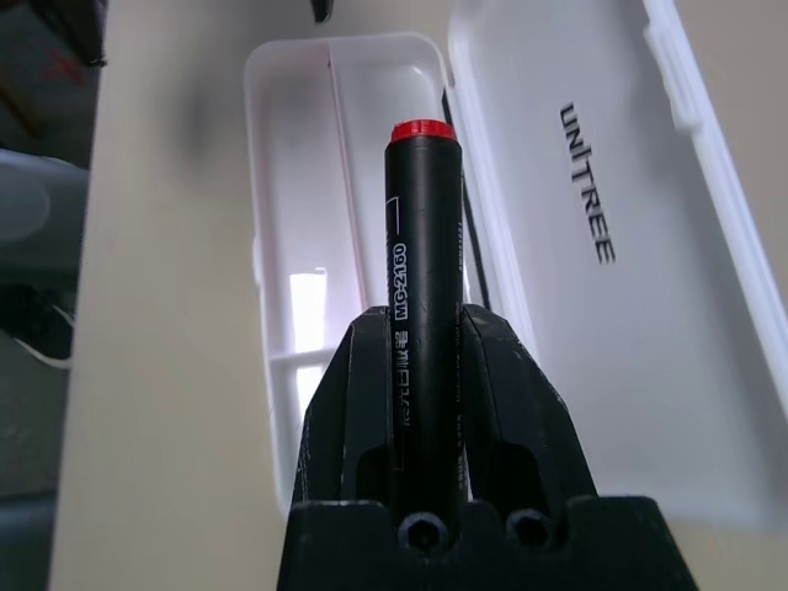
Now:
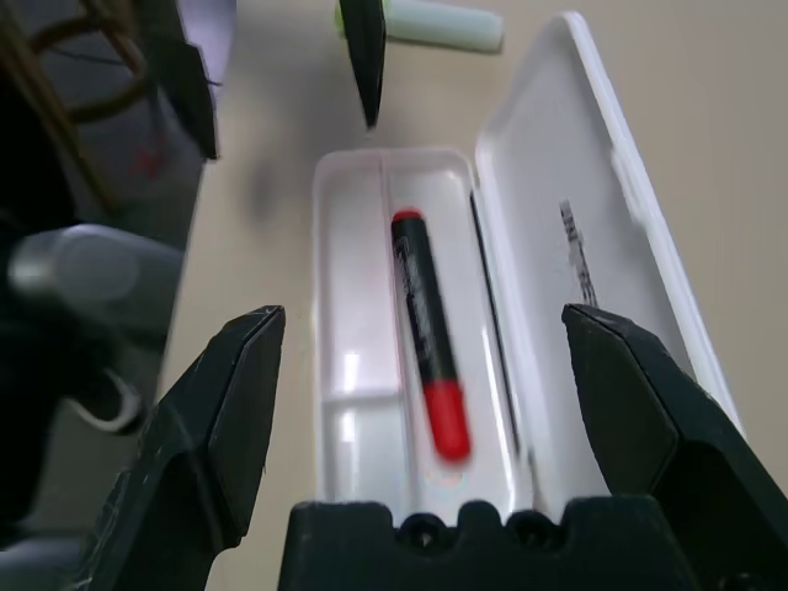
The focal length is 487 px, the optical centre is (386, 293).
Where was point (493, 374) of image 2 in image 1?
hidden
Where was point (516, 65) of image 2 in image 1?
out of view
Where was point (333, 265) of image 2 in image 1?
[275, 190]
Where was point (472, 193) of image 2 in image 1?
[444, 94]
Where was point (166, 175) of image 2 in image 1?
[92, 84]
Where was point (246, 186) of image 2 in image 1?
[159, 91]
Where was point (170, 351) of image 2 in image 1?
[78, 308]
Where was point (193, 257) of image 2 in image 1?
[98, 187]
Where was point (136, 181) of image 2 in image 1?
[56, 92]
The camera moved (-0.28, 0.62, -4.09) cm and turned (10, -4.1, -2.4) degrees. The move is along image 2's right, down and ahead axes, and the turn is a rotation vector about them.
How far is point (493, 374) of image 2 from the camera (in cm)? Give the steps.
Same point in image 1: hidden, so can't triangulate
Estimated depth ≈ 21.8 cm
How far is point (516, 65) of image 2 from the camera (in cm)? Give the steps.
Same point in image 1: out of view, so can't triangulate
Estimated depth ≈ 30.9 cm
